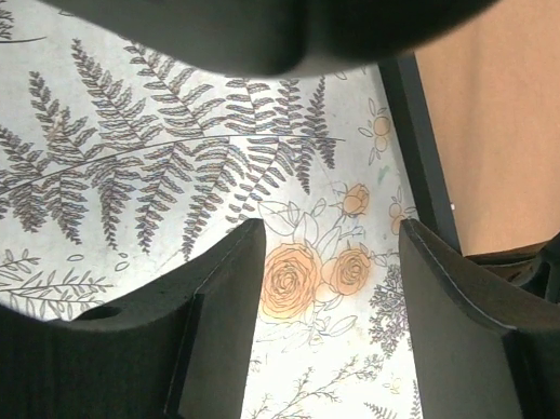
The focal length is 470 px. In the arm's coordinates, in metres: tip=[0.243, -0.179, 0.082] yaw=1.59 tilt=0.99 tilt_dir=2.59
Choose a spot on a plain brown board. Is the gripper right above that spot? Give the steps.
Plain brown board: pixel (528, 72)
Where the gripper would land: (228, 194)
Gap right in the picture ≈ 0.232 m
Gap up in the picture ≈ 0.070 m
Picture right, in the arm's axes = (cos(yaw), sin(yaw)) = (cos(1.59), sin(1.59)) = (-0.019, 1.000)
Picture up, in the arm's axes = (-sin(yaw), cos(yaw)) = (-1.000, -0.019)
Move = gap right × picture right + gap up × picture up = 0.232 × (-0.019, 1.000) + 0.070 × (-1.000, -0.019) = (-0.074, 0.231) m
Target = tip + move = (0.243, -0.179) + (-0.074, 0.231) = (0.169, 0.052) m
Length of the move = √((-0.074)² + 0.231²) = 0.243 m
Lined up (within 0.02 m)? 0.243 ≥ 0.02, so no
